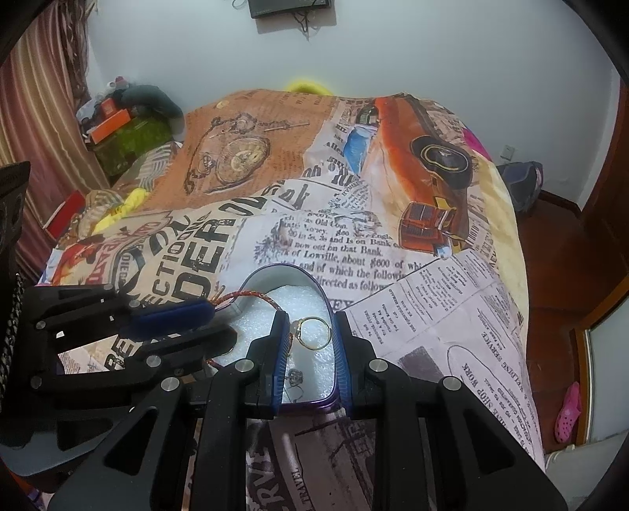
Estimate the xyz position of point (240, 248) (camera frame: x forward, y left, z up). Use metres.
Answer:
(0.214, 0.059, 0.011)

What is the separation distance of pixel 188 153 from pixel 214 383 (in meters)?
0.591

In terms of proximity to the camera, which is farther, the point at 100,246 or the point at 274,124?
the point at 274,124

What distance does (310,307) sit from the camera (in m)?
0.150

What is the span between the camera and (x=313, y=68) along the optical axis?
95.4cm

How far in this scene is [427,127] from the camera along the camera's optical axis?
17.38 inches

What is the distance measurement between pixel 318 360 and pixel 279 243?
0.112 metres

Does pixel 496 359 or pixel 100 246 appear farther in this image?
pixel 100 246

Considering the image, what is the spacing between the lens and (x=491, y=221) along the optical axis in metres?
0.336

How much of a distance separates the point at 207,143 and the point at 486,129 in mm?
1364

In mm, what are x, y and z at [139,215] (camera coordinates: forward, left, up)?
(426, 355, 95)

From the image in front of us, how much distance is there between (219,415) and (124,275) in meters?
0.285

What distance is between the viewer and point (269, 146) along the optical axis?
0.446 m

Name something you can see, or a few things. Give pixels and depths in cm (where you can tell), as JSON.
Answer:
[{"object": "purple tin", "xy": [289, 271], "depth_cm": 16.3}, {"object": "gold ring", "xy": [313, 333]}, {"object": "small silver earring", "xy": [296, 376], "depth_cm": 12.5}, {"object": "red braided bracelet", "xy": [252, 294]}]

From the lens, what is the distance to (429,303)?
6.36 inches

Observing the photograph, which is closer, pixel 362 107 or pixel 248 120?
pixel 248 120

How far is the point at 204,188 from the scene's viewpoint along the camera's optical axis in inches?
17.77

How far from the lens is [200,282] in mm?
204
